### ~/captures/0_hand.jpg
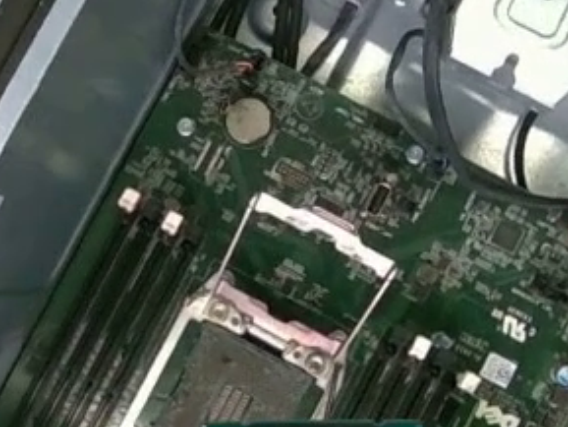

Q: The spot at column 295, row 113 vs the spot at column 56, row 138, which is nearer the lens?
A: the spot at column 56, row 138
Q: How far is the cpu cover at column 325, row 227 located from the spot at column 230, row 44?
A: 3.6 inches
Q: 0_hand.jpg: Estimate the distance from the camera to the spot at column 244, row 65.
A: 13.0 inches
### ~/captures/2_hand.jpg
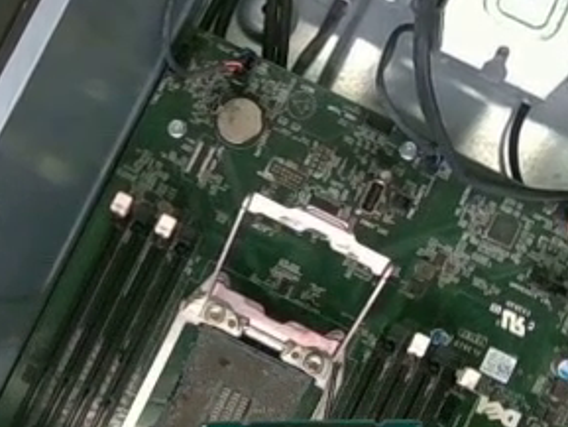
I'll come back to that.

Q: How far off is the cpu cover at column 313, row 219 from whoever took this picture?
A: 13.3 inches
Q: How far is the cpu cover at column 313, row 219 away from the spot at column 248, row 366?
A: 2.7 inches
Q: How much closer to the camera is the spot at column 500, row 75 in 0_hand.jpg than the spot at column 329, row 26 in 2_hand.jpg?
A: 3.8 inches
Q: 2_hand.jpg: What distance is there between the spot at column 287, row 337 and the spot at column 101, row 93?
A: 4.9 inches
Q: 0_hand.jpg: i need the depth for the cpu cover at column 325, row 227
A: 13.3 inches
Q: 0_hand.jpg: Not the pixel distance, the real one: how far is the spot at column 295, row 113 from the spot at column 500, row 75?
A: 4.1 inches
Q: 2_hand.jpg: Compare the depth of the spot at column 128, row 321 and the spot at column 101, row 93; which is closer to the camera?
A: the spot at column 101, row 93
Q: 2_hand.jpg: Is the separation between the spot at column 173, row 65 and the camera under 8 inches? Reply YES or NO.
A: NO
